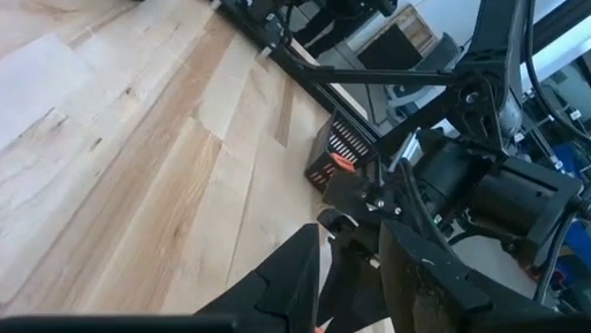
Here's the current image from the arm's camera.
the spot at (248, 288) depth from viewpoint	6.6 cm
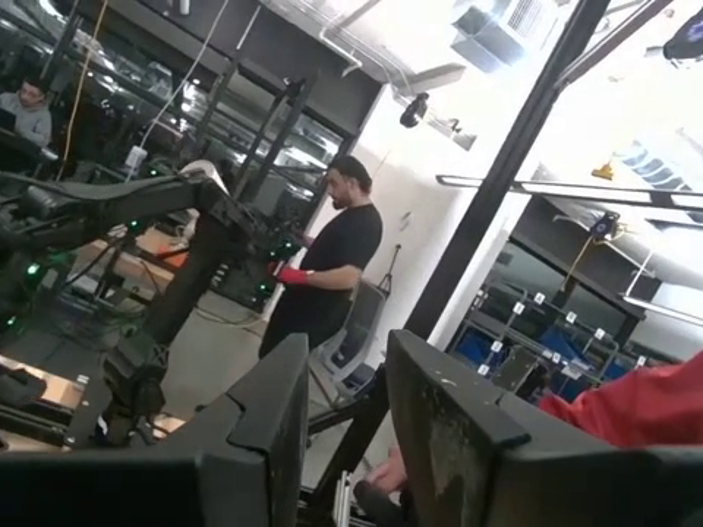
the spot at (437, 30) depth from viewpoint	372.3 cm
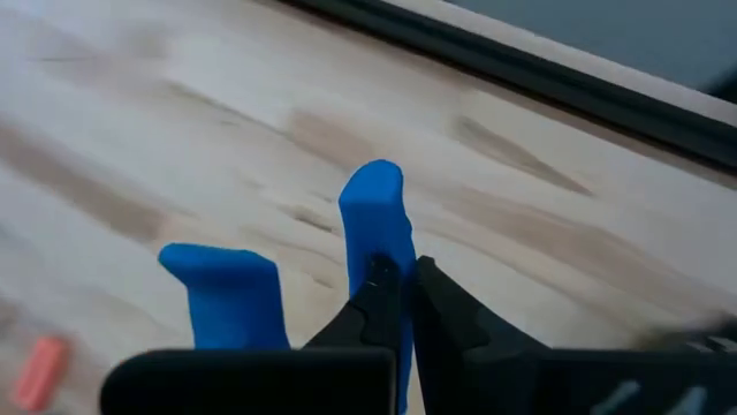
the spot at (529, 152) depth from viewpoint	26.1 cm
